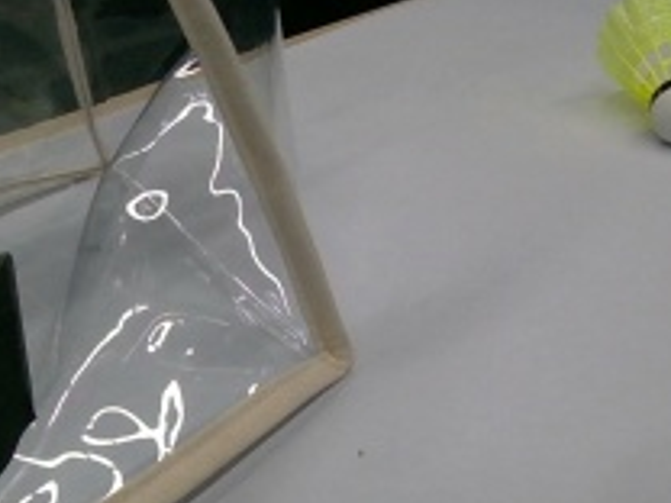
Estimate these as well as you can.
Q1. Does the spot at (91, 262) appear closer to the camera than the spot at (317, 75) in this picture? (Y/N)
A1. Y

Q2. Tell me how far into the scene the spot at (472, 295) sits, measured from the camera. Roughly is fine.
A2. 241 mm

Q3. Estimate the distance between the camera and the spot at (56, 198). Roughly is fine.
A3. 339 mm

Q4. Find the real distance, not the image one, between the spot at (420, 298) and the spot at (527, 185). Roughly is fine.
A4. 95 mm

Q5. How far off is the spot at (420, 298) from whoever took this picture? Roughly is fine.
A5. 241 mm

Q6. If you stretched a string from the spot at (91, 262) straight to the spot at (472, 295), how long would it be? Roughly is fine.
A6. 153 mm

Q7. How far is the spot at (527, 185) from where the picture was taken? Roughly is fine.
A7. 306 mm

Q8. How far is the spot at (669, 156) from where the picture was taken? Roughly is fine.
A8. 317 mm

